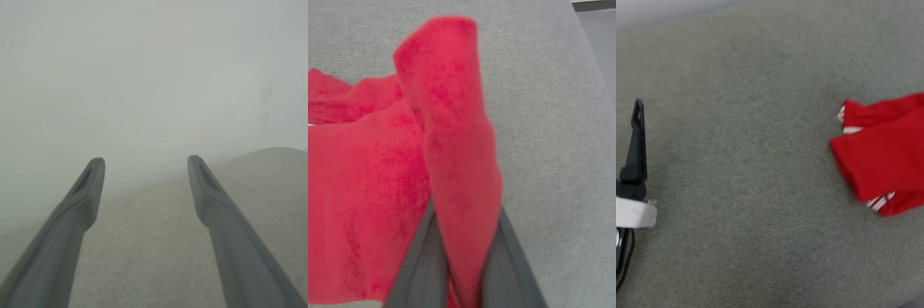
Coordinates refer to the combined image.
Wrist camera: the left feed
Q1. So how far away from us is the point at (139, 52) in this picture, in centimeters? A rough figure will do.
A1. 44

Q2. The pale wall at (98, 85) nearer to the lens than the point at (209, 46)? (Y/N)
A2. Y.

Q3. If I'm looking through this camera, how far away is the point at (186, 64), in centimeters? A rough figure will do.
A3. 51

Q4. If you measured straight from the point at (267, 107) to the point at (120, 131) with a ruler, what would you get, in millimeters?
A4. 543

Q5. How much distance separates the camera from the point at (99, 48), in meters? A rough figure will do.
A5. 0.40

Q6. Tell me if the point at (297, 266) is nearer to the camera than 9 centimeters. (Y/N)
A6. N.

